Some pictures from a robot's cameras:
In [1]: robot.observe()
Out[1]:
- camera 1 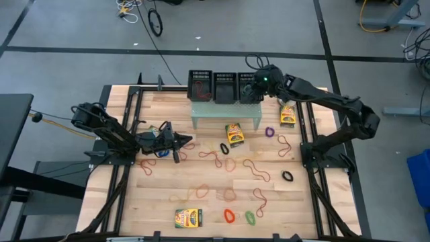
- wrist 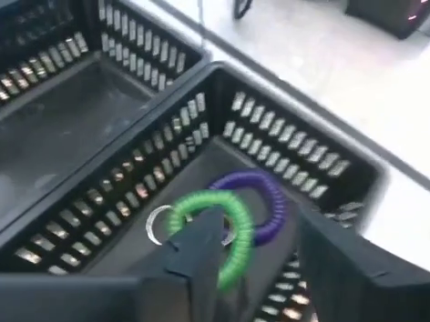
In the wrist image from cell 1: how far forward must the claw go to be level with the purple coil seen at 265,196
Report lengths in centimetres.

7.2 cm along the approach axis.

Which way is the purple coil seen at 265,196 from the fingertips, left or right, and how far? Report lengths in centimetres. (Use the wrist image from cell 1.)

0.8 cm right to line up with the purple coil seen at 265,196.

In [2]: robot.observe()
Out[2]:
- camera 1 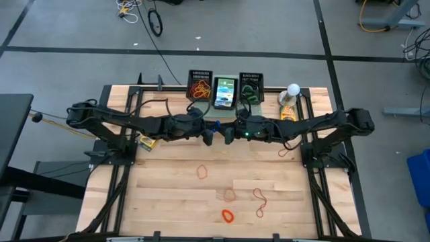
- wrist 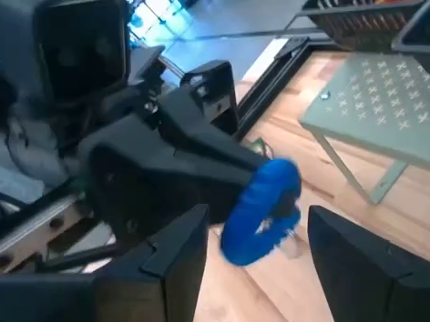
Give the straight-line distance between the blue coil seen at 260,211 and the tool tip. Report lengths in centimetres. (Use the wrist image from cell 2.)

Estimated at 0.2 cm.

